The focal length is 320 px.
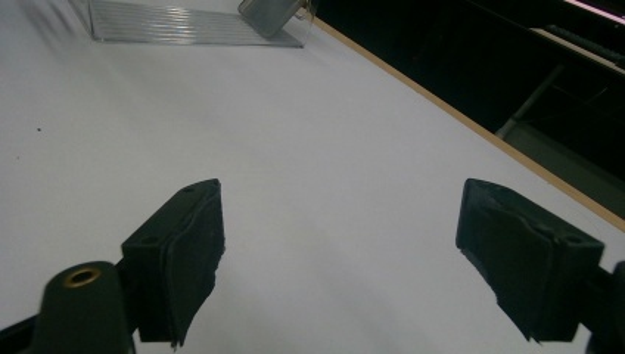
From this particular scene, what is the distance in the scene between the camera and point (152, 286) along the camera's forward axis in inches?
2.53

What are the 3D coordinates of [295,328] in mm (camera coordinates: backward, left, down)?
(-155, 8, 73)

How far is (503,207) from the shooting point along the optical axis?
0.076 metres

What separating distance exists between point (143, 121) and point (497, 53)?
1.813 metres

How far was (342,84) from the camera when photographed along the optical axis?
388mm

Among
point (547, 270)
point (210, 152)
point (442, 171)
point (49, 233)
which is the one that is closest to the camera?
point (547, 270)

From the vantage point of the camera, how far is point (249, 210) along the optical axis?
19.9cm

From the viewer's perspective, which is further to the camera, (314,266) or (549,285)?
(314,266)

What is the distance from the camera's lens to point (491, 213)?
0.258 feet

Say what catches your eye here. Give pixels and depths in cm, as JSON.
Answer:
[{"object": "tray", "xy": [183, 25], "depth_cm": 35.0}]

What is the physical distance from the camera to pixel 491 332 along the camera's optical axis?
7.48 inches

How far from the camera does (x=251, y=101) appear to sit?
29.3 cm

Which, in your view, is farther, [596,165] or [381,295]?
[596,165]

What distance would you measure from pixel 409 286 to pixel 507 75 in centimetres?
171.6

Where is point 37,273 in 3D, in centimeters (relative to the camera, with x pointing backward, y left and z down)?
(-13.5, 11.7, 4.1)

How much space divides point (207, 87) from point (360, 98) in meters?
0.178

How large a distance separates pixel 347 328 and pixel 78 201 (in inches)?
6.04

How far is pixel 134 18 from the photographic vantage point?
32.5 centimetres
